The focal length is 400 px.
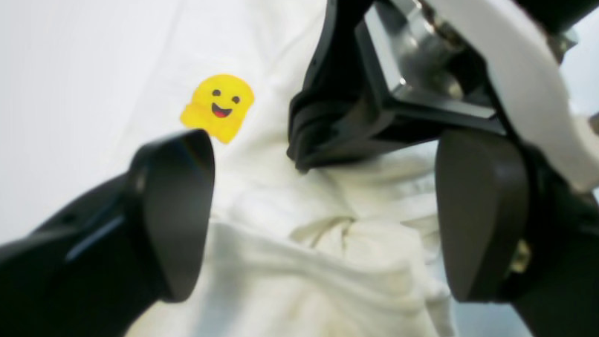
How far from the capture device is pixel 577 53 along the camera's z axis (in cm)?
19.0

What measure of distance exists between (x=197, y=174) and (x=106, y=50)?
0.483 ft

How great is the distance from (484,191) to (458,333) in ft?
0.411

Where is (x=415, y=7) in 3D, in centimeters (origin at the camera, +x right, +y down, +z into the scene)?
(3.0, -4.2, 10.3)

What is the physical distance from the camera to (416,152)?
0.595 ft

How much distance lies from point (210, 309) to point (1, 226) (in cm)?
12.7

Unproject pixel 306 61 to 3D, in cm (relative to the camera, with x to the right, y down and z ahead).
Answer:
(0.4, -5.1, 19.3)

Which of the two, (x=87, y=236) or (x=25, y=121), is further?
(x=25, y=121)

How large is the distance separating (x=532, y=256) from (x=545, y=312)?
11 mm

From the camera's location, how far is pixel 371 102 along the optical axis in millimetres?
122

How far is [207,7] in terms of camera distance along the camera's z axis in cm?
21.2

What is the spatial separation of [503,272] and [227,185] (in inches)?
5.41

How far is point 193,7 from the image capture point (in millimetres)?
214

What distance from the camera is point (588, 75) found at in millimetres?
187

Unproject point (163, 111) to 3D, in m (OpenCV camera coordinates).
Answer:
(-0.066, -0.028, 0.207)

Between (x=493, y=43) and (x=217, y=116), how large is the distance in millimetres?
145

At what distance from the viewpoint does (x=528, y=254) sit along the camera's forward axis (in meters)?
0.075

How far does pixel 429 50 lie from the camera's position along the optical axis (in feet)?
0.347

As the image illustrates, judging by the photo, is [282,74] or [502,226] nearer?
[502,226]

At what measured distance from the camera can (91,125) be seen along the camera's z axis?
21.5 centimetres

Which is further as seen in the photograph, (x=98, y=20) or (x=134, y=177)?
(x=98, y=20)
